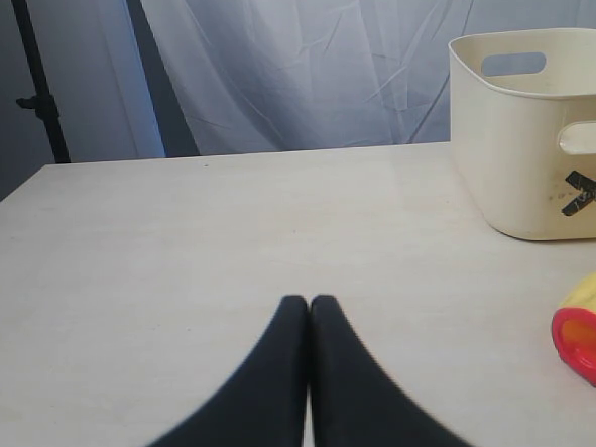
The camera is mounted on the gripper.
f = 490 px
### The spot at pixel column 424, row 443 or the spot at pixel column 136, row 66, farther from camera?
spot at pixel column 136, row 66

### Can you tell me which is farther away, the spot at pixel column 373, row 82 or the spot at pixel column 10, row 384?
spot at pixel column 373, row 82

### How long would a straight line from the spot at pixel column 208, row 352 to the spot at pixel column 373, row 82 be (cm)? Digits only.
55.0

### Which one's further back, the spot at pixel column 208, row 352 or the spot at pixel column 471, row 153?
spot at pixel column 471, row 153

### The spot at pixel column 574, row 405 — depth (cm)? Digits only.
31.7

